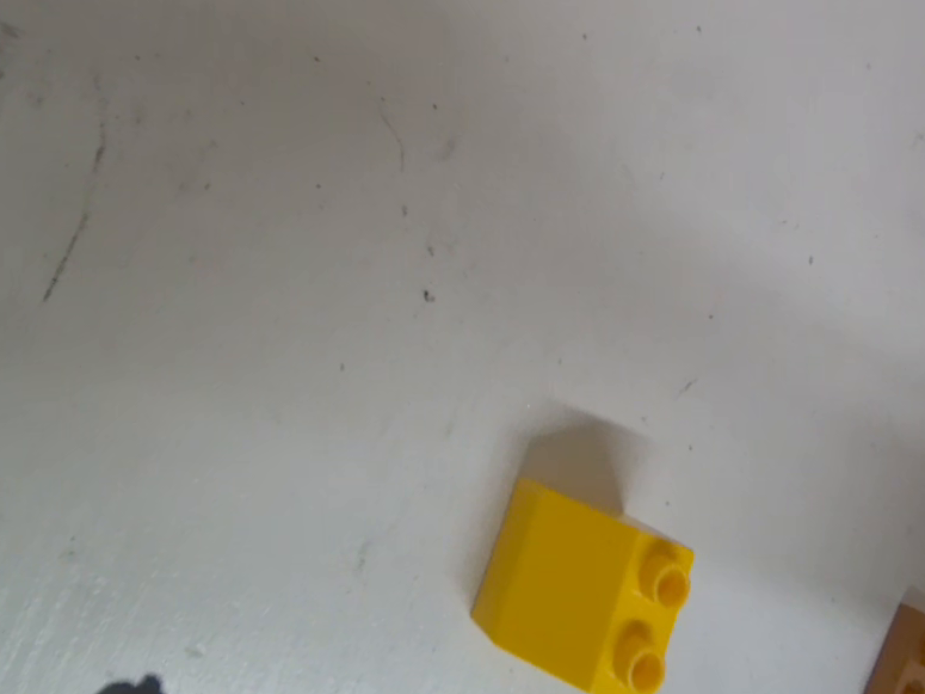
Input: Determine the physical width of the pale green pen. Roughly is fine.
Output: This photo doesn't show any pale green pen.
